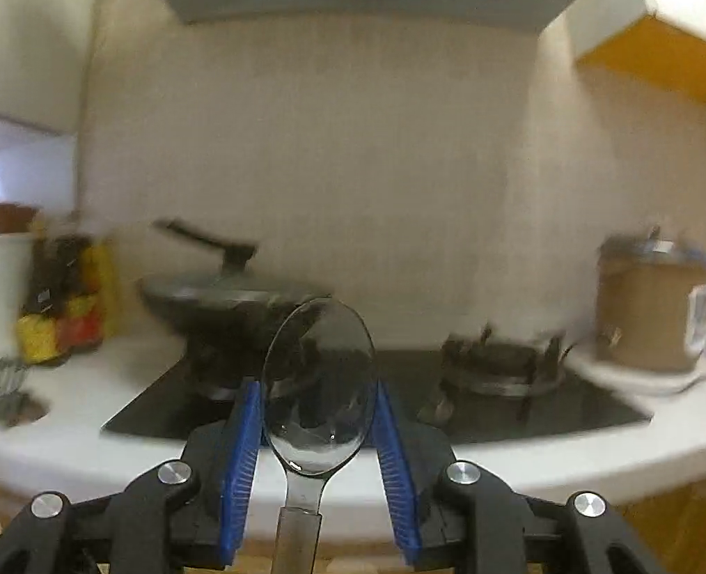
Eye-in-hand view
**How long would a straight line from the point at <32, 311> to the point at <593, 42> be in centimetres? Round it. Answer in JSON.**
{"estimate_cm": 131}

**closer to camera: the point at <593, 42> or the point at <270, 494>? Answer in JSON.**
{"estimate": "point at <270, 494>"}

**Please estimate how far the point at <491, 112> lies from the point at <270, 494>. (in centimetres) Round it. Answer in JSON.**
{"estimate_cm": 89}

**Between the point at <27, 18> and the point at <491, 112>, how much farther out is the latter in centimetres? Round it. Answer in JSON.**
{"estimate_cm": 34}

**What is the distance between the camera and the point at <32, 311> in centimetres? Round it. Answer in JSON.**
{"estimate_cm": 62}

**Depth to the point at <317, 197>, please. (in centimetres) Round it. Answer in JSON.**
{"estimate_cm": 91}

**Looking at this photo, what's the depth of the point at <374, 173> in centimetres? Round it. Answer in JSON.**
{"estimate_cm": 90}

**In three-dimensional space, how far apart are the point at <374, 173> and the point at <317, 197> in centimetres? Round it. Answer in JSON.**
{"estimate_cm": 14}

